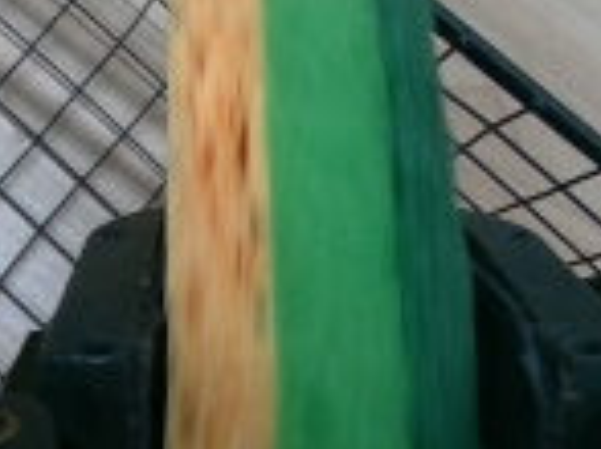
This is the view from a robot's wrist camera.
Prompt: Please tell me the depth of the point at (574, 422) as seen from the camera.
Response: 7.2 cm

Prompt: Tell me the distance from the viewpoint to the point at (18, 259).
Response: 16.7 cm

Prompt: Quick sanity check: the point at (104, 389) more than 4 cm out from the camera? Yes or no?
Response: Yes

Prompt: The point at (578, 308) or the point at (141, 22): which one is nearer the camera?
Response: The point at (578, 308)

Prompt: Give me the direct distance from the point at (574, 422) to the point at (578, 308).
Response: 1.1 cm

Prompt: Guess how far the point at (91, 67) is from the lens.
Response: 18.0 cm

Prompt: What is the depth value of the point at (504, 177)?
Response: 19.8 cm

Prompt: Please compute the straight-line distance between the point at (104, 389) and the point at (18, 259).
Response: 10.5 cm

